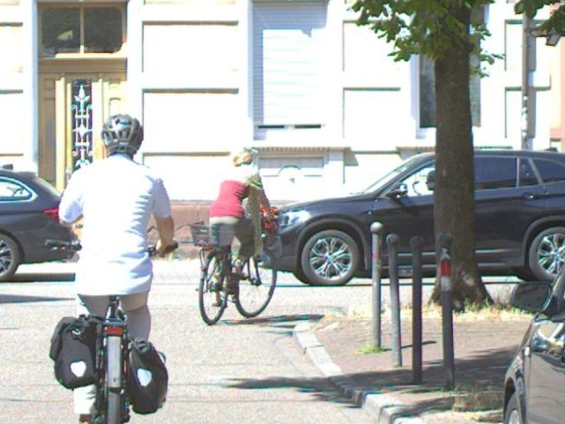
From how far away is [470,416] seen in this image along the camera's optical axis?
1789 cm

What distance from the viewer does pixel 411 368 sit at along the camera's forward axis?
22815mm

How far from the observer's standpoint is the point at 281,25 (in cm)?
4379

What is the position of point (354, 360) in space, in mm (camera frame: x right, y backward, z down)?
(576, -24112, 1170)

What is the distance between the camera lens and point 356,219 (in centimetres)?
3531

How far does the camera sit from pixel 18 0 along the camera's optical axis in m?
43.4

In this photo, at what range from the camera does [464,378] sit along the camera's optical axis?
22.0 meters

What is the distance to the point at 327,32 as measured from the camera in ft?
144

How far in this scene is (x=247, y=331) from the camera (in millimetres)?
27566

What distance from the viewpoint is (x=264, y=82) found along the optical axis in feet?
143
